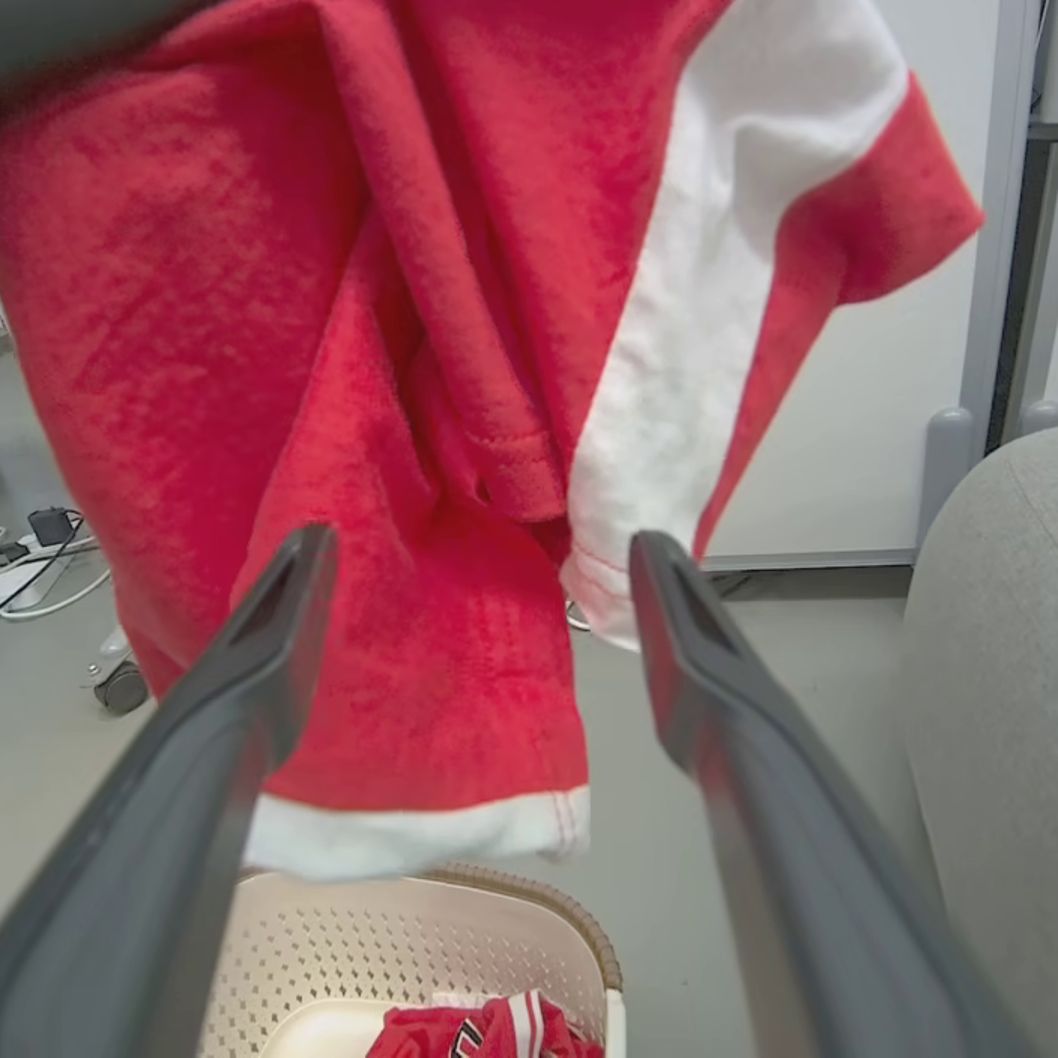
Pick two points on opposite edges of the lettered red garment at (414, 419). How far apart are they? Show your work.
Physical size ≈ 16.4 cm
Edge pixels: (104, 544), (968, 196)
Size in pixels = √((968 − 104)² + (544 − 196)²) = 931 px
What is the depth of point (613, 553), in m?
0.124
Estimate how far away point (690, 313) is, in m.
0.118
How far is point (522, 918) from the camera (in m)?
0.449
